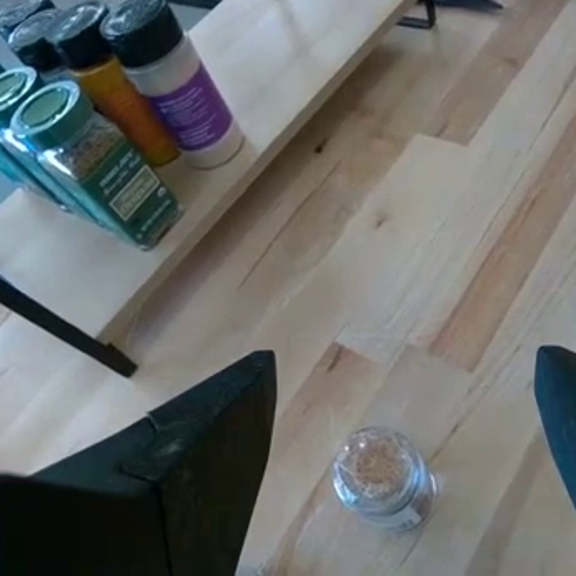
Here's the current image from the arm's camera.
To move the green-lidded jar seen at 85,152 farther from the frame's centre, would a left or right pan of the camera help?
Right.
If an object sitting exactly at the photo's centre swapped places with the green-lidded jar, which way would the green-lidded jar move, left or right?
Right.
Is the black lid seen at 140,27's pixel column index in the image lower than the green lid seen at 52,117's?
No.
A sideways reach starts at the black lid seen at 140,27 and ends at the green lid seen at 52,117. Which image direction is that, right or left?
Left.
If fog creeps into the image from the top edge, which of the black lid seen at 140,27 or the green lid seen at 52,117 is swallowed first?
The black lid.
